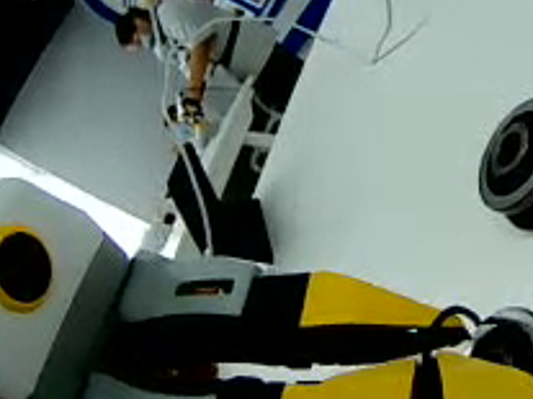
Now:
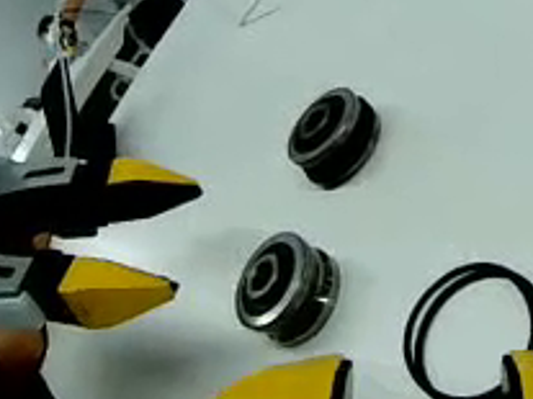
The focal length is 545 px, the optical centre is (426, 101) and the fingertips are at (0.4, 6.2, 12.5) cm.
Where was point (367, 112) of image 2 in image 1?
out of view
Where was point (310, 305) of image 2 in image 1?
out of view
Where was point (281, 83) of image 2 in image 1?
[449, 112]
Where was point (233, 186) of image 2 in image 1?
[423, 256]
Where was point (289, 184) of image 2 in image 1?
[493, 237]
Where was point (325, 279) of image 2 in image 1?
out of view
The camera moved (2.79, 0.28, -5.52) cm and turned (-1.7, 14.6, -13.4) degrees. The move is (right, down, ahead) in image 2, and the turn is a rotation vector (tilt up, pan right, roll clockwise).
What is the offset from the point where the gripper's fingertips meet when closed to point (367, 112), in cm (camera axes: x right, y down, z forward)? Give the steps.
In image 1: out of view, so can't triangulate
Depth by eye: about 23.7 cm
Right of the camera = (x - centre x) * depth / focal length = (367 - 426) * 23.7 / 545 = -2.6 cm
Down from the camera = (y - centre y) * depth / focal length = (112 - 101) * 23.7 / 545 = 0.5 cm
From the fingertips = (right, down, depth) - fingertips = (-2.6, 0.5, 23.7) - (0.4, 6.2, 12.5) = (-3.0, -5.7, 11.2) cm
Between the fingers? no
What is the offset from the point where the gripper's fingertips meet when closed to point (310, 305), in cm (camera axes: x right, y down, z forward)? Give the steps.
In image 1: out of view, so can't triangulate
Depth by eye: about 18.3 cm
Right of the camera: about -4.2 cm
Down from the camera: about 7.3 cm
From the fingertips = (right, down, depth) - fingertips = (-4.2, 7.3, 18.3) - (0.4, 6.2, 12.5) = (-4.6, 1.1, 5.8) cm
Between the fingers? no
